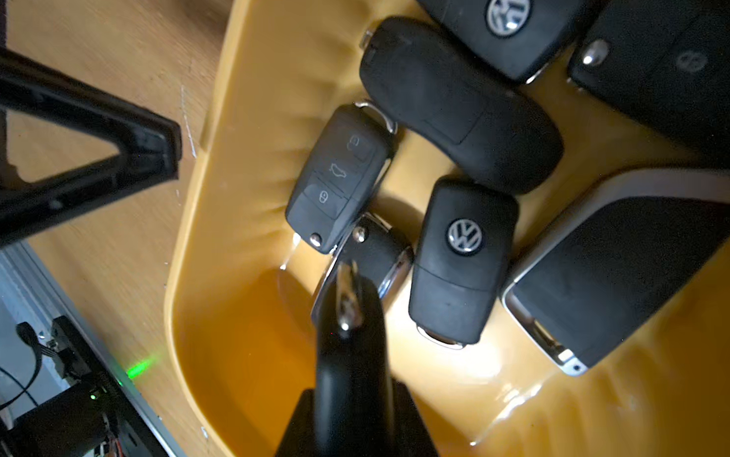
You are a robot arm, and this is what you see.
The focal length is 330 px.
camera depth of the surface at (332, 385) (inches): 2.5
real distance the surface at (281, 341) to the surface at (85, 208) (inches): 4.6
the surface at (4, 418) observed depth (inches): 11.3
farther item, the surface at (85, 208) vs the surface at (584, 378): surface at (584, 378)
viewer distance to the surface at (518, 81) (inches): 4.3
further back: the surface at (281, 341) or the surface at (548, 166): surface at (281, 341)
